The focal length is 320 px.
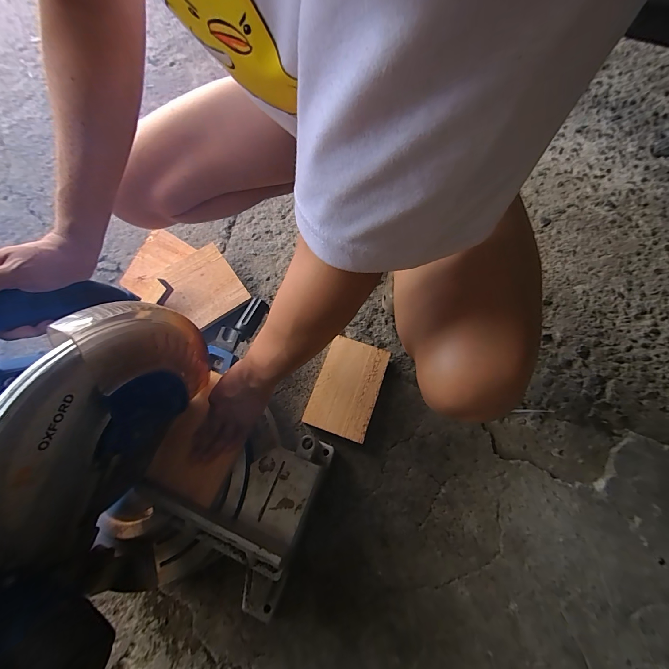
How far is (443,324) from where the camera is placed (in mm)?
253

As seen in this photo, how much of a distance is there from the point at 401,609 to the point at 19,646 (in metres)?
0.445

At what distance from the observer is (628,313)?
62.1 centimetres

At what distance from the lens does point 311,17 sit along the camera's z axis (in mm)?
117

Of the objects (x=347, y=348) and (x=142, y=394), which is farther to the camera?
(x=347, y=348)

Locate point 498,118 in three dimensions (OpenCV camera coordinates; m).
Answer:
(0.060, -0.080, 0.117)

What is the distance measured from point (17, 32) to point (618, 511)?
215.6 centimetres

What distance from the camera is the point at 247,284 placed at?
673 millimetres

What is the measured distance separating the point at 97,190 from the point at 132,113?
93mm

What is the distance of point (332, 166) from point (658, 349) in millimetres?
763

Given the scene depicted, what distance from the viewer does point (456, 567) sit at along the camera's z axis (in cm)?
49.0

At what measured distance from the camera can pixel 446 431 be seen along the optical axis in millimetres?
559

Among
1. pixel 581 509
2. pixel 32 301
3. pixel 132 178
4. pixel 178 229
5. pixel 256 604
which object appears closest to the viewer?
pixel 32 301

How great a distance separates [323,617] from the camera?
0.476 m

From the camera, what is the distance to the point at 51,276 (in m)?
0.332

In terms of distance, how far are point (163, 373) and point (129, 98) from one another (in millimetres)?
299

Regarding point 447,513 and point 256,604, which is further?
point 447,513

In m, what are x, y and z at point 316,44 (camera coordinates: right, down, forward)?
(-0.007, -0.112, 0.123)

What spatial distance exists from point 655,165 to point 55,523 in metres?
1.286

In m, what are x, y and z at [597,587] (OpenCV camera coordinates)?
(0.392, 0.377, 0.473)

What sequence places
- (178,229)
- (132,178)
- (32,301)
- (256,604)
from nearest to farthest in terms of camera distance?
(32,301) < (132,178) < (256,604) < (178,229)

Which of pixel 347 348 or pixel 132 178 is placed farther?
pixel 347 348

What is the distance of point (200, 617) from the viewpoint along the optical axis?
18.96 inches
